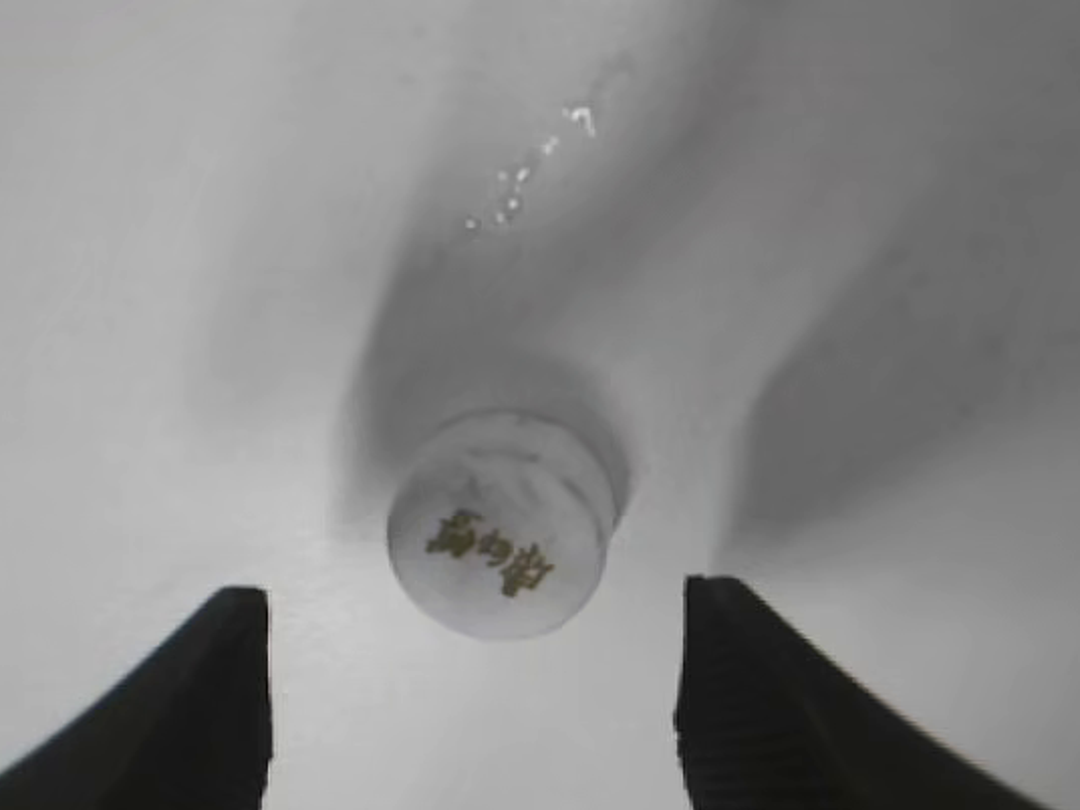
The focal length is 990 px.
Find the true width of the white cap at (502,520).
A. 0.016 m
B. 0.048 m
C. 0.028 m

C

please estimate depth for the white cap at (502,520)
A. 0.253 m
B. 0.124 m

B

